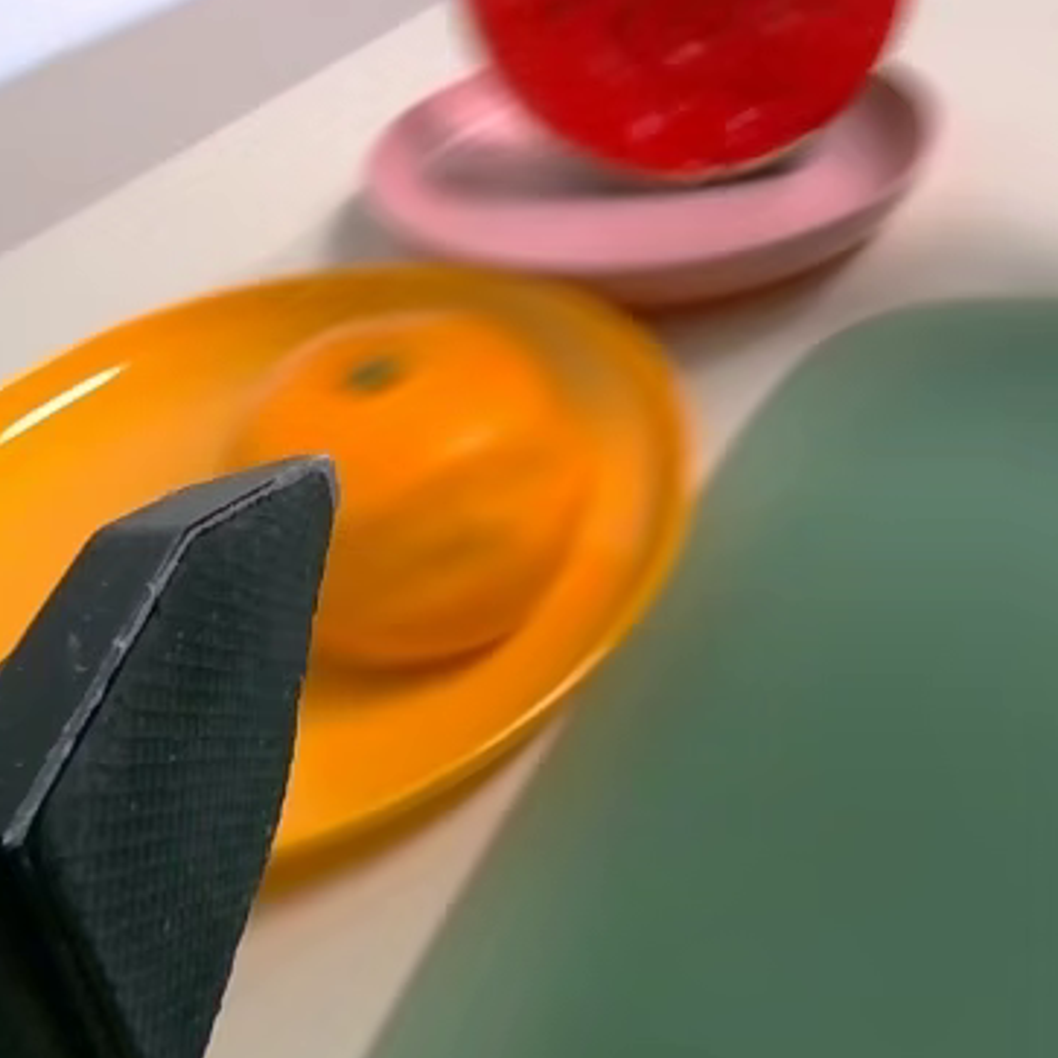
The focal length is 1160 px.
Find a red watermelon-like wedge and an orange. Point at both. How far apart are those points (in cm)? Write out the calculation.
Red watermelon-like wedge: pixel (695, 56), depth ≈ 37.7 cm
Orange: pixel (447, 432), depth ≈ 23.2 cm
Gap across the image ≈ 13.2 cm
Depth gap = 37.7 − 23.2 = 14.5 cm
Distance = √(gap across the image² + depth gap²) = √(13.2² + 14.5²) = 19.6 cm
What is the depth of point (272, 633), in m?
0.088
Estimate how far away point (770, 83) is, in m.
0.380
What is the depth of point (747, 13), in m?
0.370
